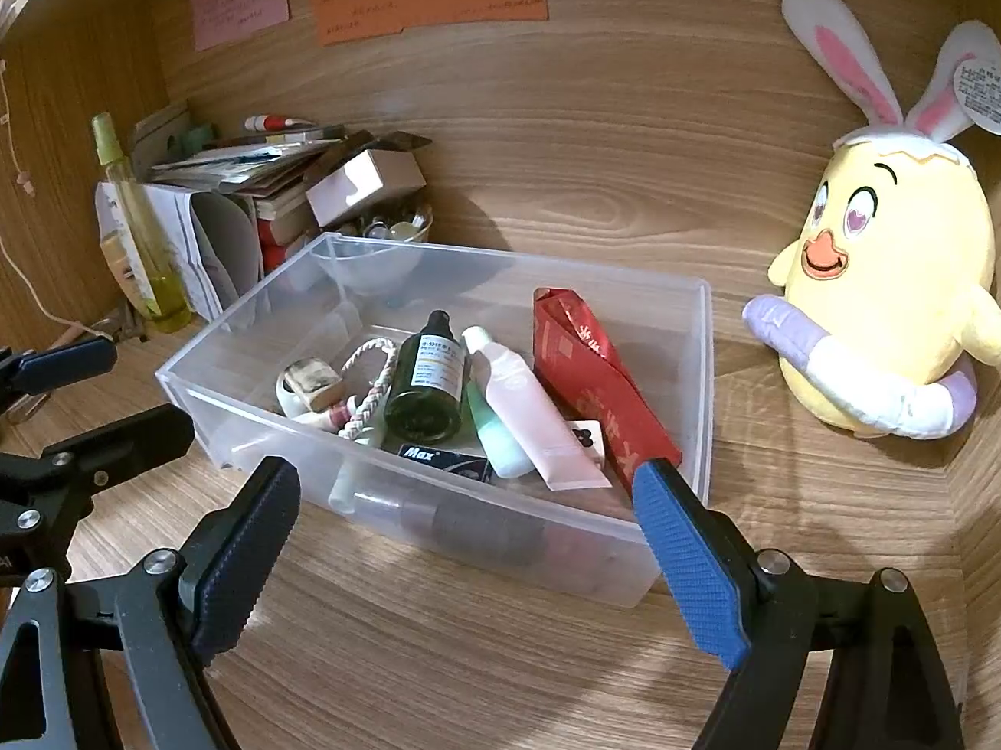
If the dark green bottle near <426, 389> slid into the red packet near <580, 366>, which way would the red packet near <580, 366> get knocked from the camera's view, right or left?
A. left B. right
B
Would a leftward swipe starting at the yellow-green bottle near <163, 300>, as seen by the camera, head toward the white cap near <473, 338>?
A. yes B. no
B
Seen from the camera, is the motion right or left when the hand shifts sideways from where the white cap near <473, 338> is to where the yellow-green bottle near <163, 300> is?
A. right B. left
B
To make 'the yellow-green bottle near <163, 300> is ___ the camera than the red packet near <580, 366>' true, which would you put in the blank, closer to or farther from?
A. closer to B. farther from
B
